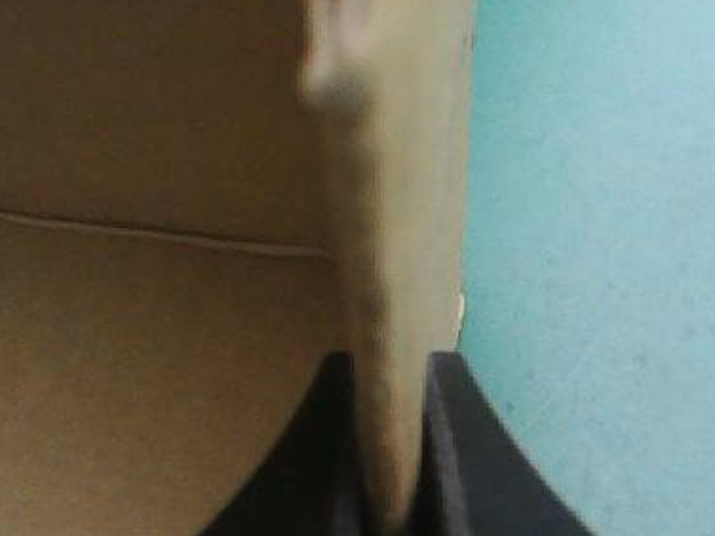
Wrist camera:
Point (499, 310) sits twenty-four centimetres from the camera.
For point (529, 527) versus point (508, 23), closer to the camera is point (529, 527).
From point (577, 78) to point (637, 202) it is four centimetres.
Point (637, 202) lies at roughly twenty-four centimetres from the camera.
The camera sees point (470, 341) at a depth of twenty-three centimetres.
